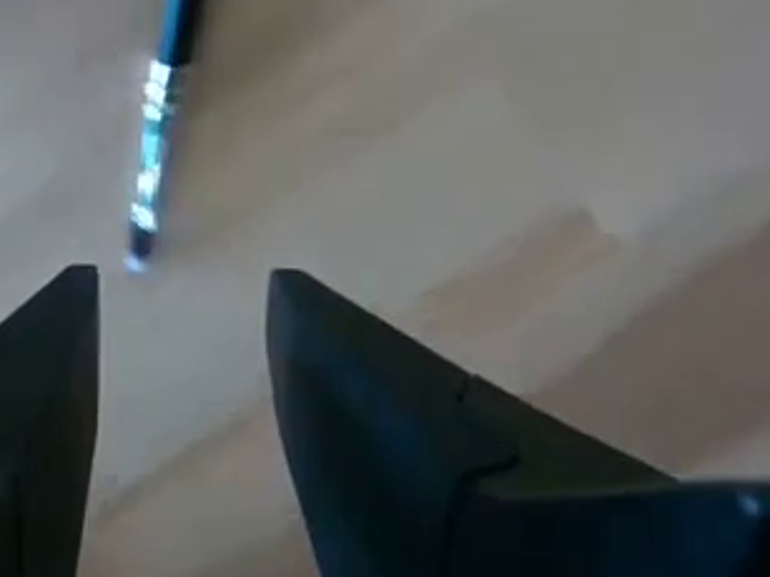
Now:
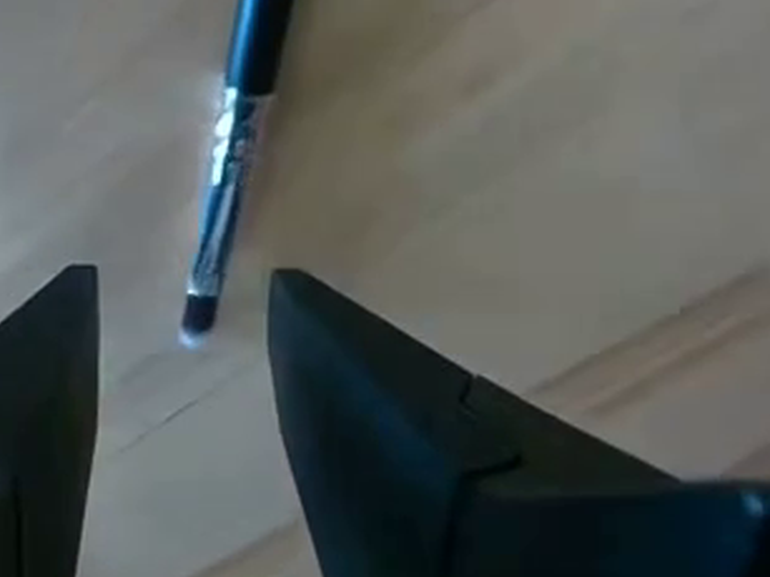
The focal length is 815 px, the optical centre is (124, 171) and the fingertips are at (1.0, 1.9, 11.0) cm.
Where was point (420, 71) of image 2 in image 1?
[305, 58]
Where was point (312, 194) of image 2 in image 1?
[226, 151]
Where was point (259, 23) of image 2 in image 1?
[180, 9]
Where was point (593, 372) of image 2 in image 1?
[446, 293]
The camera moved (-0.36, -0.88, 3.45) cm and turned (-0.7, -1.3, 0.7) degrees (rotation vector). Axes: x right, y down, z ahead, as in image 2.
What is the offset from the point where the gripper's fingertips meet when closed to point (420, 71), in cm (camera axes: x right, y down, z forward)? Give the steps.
In image 1: (305, 58)
Lens distortion: small
Corrected for the turn = (305, 58) rotated by (0.7, 1.3, -0.7) degrees = (323, 45)
Shift in x = 323 - 420 = -97 px
Pixels from centre = 323 - 124 = 199 px
Depth = (focal length · move right - pixels from centre · move ahead) / shift = (815 · (-0.36) - 199 · 3.45) / (-97) = (-293.4 - 686.55) / (-97) = -979.95 / (-97) = 10.1 cm
Right of the camera = (x - centre x) · depth / focal length = (420 - 124) · 10.1 / 815 = 3.7 cm
Down from the camera = (y - centre y) · depth / focal length = (71 - 171) · 10.1 / 815 = -1.2 cm
Offset = (right, down, depth) - fingertips = (3.7, -1.2, 10.1) - (1.0, 1.9, 11.0) = (2.7, -3.1, -0.9) cm
If I closed now, would that point be between the fingertips? no
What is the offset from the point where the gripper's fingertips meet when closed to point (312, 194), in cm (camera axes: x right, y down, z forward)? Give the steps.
In image 1: (226, 151)
Lens distortion: small
Corrected for the turn = (226, 151) rotated by (0.7, 1.3, -0.7) degrees = (245, 140)
Shift in x = 245 - 312 = -67 px
Pixels from centre = 245 - 124 = 121 px
Depth = (focal length · move right - pixels from centre · move ahead) / shift = (815 · (-0.36) - 121 · 3.45) / (-67) = (-293.4 - 417.45) / (-67) = -710.85 / (-67) = 10.6 cm
Right of the camera = (x - centre x) · depth / focal length = (312 - 124) · 10.6 / 815 = 2.4 cm
Down from the camera = (y - centre y) · depth / focal length = (194 - 171) · 10.6 / 815 = 0.3 cm
Offset = (right, down, depth) - fingertips = (2.4, 0.3, 10.6) - (1.0, 1.9, 11.0) = (1.4, -1.6, -0.4) cm
If I closed now, would that point be between the fingertips? maybe
